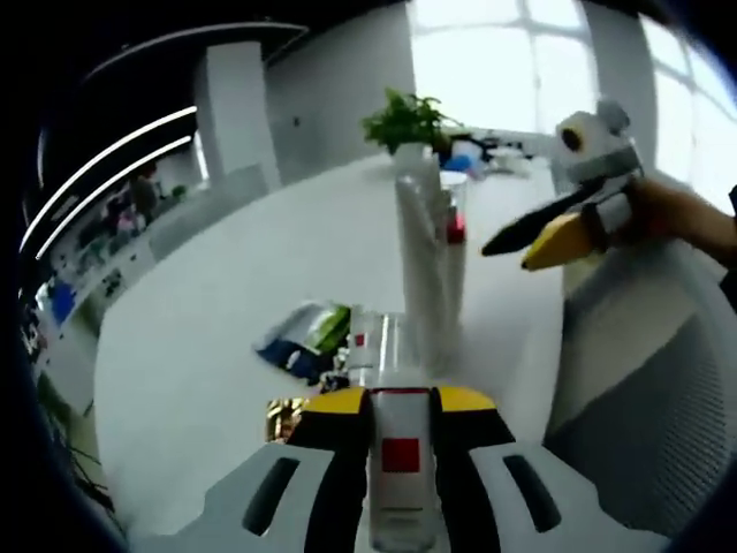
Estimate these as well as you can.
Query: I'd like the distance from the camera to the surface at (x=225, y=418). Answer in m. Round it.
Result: The camera is 0.19 m from the surface at (x=225, y=418).
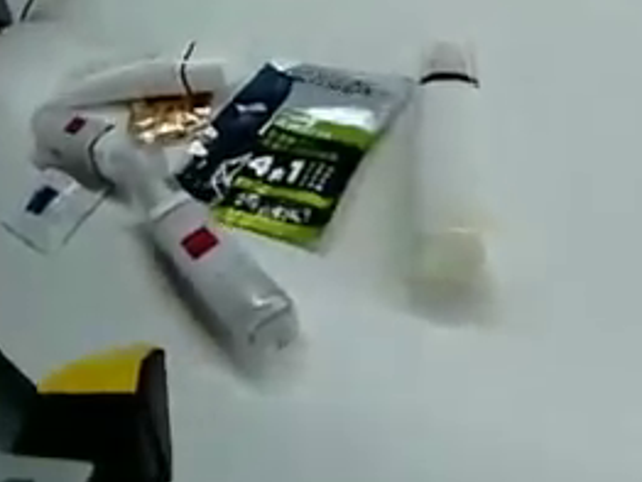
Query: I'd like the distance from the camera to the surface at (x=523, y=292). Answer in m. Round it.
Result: The camera is 0.23 m from the surface at (x=523, y=292).
